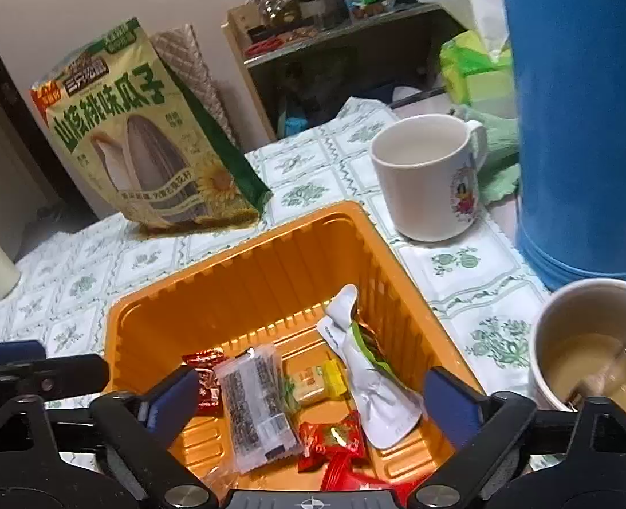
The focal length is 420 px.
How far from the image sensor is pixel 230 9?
109.9 centimetres

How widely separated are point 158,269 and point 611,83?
0.45 m

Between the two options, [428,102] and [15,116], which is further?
[15,116]

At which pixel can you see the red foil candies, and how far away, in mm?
[333, 438], 231 mm

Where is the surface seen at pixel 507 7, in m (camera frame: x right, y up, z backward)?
(0.115, 0.147, -0.205)

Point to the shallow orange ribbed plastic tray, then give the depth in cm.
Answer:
(254, 275), 32.3 cm

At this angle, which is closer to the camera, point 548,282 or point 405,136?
point 548,282

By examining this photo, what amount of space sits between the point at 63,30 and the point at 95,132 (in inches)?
39.90

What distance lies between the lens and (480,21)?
407 mm

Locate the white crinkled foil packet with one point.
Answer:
[370,383]

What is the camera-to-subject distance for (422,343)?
215 mm

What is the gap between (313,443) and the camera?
233 millimetres

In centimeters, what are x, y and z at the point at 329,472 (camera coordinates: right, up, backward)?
(0.9, -11.7, -21.1)

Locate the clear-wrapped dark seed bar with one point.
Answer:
(254, 403)

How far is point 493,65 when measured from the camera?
1.356ft

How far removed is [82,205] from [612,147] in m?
3.14

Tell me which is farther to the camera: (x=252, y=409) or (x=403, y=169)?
(x=403, y=169)

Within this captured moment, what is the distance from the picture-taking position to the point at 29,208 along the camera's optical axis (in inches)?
104.25

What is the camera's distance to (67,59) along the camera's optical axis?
345 mm

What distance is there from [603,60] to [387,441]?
0.795ft

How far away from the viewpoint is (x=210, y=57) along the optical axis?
1181 millimetres
